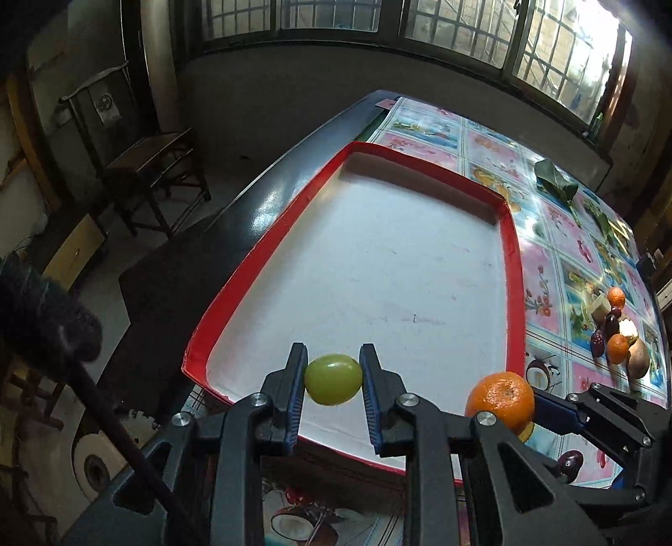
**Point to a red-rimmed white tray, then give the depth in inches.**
515,269, 8 inches

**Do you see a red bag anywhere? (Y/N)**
N

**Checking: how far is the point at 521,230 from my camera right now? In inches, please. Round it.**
10

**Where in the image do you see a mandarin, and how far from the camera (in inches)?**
500,399, 4 inches

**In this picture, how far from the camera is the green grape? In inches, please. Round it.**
4

